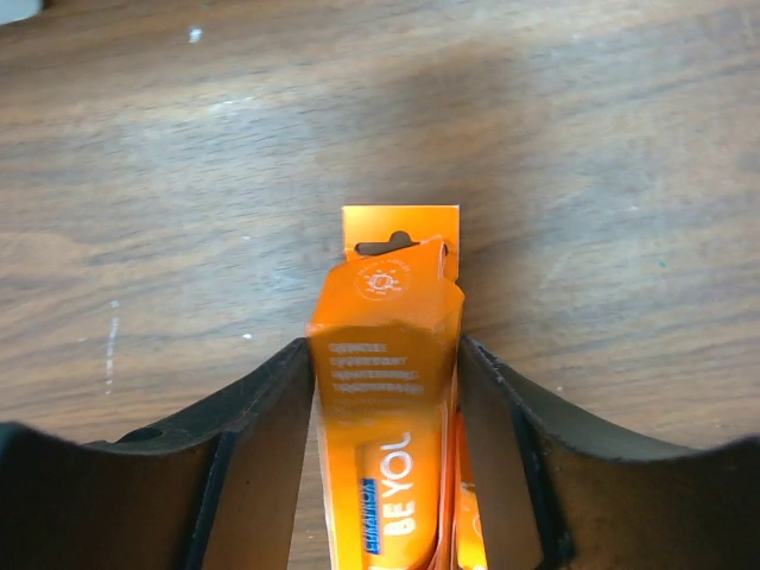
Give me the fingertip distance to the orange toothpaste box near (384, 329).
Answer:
31 mm
